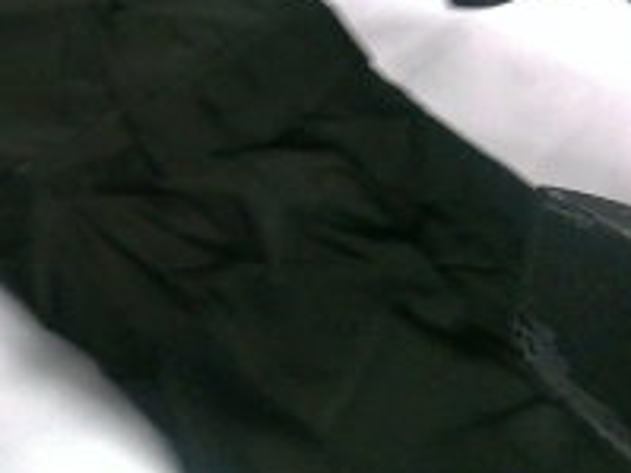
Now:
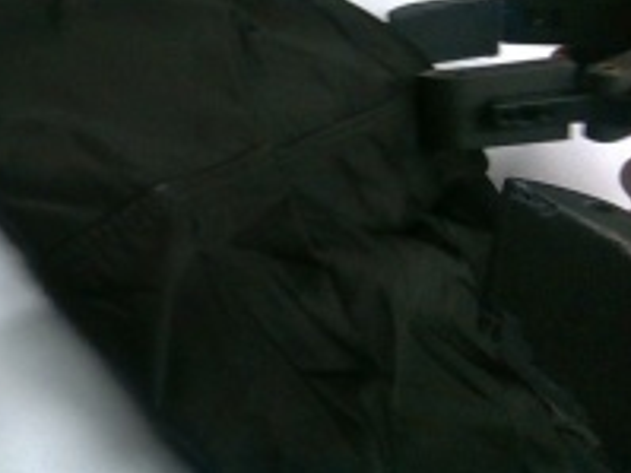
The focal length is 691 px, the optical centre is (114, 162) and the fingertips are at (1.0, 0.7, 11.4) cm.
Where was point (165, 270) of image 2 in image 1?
[32, 225]
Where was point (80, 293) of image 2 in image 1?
out of view
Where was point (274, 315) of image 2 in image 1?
[137, 238]
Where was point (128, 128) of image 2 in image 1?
[5, 126]
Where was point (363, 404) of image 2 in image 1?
[219, 283]
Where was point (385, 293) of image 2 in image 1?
[238, 199]
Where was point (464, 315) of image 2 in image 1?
[337, 195]
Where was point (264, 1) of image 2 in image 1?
out of view
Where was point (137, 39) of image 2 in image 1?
[11, 52]
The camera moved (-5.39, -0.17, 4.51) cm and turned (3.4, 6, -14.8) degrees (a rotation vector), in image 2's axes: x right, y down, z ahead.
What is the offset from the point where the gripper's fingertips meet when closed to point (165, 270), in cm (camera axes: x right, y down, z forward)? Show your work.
In image 1: (32, 225)
Lens distortion: small
Corrected for the turn = (32, 225) rotated by (-3.4, -6, 14.8) degrees = (-62, 235)
Parallax in x = -62 - 165 = -227 px
Pixels from centre = -62 - 114 = -176 px
Depth = (focal length * move right - pixels from centre * move ahead) / parallax = (691 * (-5.39) - (-176) * 4.51) / (-227) = (-3724.49 - (-793.76)) / (-227) = -2930.73 / (-227) = 12.9 cm
Right of the camera = (x - centre x) * depth / focal length = (165 - 114) * 12.9 / 691 = 1.0 cm
Down from the camera = (y - centre y) * depth / focal length = (270 - 162) * 12.9 / 691 = 2.0 cm
From the fingertips = (right, down, depth) - fingertips = (1.0, 2.0, 12.9) - (1.0, 0.7, 11.4) = (0.0, 1.3, 1.5) cm
Between the fingers? maybe
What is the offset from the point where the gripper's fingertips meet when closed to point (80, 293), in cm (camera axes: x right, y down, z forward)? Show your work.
In image 1: out of view, so can't triangulate
Estimated depth: about 13.6 cm
Right of the camera = (x - centre x) * depth / focal length = (80 - 114) * 13.6 / 691 = -0.7 cm
Down from the camera = (y - centre y) * depth / focal length = (293 - 162) * 13.6 / 691 = 2.6 cm
From the fingertips = (right, down, depth) - fingertips = (-0.7, 2.6, 13.6) - (1.0, 0.7, 11.4) = (-1.7, 1.9, 2.2) cm
Between the fingers? no
